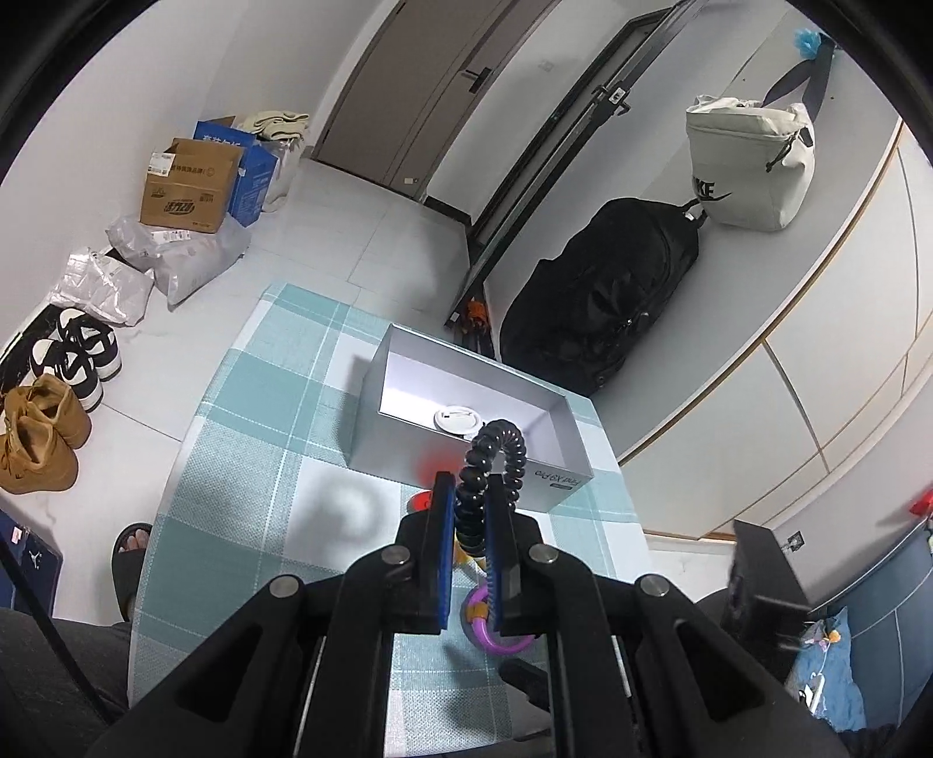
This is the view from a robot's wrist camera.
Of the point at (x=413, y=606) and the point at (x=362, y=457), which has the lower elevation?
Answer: The one that's lower is the point at (x=362, y=457).
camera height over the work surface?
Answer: The camera is 0.210m above the work surface.
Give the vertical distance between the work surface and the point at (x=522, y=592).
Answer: Measured up from the work surface, the point at (x=522, y=592) is at 0.148m.
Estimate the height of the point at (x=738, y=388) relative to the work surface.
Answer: Relative to the work surface, the height of the point at (x=738, y=388) is 0.170m.
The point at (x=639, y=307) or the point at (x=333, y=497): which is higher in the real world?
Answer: Of the point at (x=639, y=307) and the point at (x=333, y=497), the point at (x=639, y=307) is higher.
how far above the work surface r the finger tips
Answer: To bring its tips level with the work surface, the hand must descend 0.111m.
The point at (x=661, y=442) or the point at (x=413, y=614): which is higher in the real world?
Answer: The one that's higher is the point at (x=413, y=614).
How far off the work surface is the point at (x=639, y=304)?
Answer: Measured up from the work surface, the point at (x=639, y=304) is at 0.144m.
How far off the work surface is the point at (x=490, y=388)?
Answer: Measured up from the work surface, the point at (x=490, y=388) is at 0.037m.
